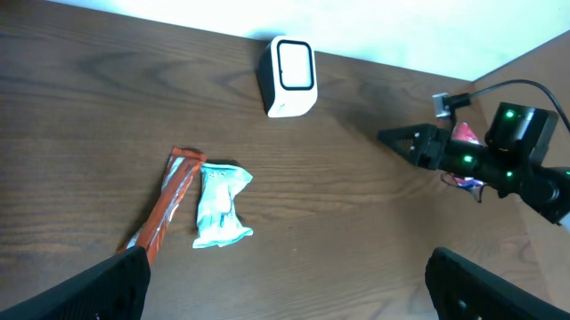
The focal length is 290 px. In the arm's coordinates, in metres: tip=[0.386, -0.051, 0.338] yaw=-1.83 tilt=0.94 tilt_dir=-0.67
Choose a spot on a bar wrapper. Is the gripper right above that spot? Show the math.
Bar wrapper: at (187, 160)
Going straight down, the gripper lands at: (158, 270)
Error right in the picture: about 0.013 m
Error up in the picture: about 0.148 m
Picture right, in the arm's axes = (cos(yaw), sin(yaw)) = (cos(-1.83), sin(-1.83)) = (-0.256, -0.967)
Picture up, in the arm's axes = (-sin(yaw), cos(yaw)) = (0.967, -0.256)
Move = error right * picture right + error up * picture up = 0.013 * (-0.256, -0.967) + 0.148 * (0.967, -0.256) = (0.140, -0.050) m
New position = tip + move = (0.386, -0.051) + (0.140, -0.050) = (0.526, -0.101) m
Length of the move = sqrt(0.140^2 + (-0.050)^2) = 0.149 m
Lined up (within 0.02 m)? 0.149 >= 0.02, so no
